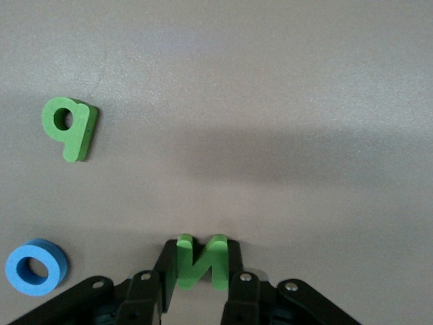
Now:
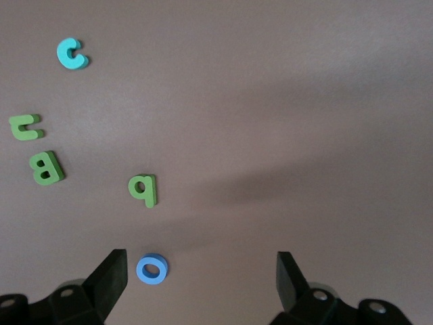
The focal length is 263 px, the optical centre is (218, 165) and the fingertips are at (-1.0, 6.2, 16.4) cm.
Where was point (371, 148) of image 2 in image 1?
out of view
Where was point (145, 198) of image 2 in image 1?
[67, 143]
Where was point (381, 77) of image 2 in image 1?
out of view
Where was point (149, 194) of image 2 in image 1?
[76, 137]
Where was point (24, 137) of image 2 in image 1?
out of view
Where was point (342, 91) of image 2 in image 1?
out of view
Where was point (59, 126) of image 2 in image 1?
out of view
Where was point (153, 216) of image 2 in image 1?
[70, 178]
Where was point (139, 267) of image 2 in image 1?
[12, 258]
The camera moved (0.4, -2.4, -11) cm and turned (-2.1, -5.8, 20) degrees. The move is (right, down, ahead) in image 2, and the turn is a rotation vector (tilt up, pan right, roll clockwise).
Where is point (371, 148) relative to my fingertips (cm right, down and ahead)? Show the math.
In image 1: out of view, so can't triangulate
Depth: about 24.7 cm
Right of the camera = (x - centre x) * depth / focal length = (371 - 218) * 24.7 / 263 = 14.4 cm
Down from the camera = (y - centre y) * depth / focal length = (148 - 165) * 24.7 / 263 = -1.6 cm
From the fingertips = (right, down, depth) - fingertips = (14.4, -1.6, 24.7) - (-1.0, 6.2, 16.4) = (15.4, -7.8, 8.3) cm
Would closing now pinch that exact spot? no
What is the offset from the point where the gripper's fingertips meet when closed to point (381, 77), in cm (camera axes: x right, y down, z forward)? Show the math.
In image 1: out of view, so can't triangulate
Depth: about 23.3 cm
Right of the camera: about 14.6 cm
Down from the camera: about -7.9 cm
From the fingertips = (right, down, depth) - fingertips = (14.6, -7.9, 23.3) - (-1.0, 6.2, 16.4) = (15.6, -14.1, 6.9) cm
Would closing now pinch that exact spot? no
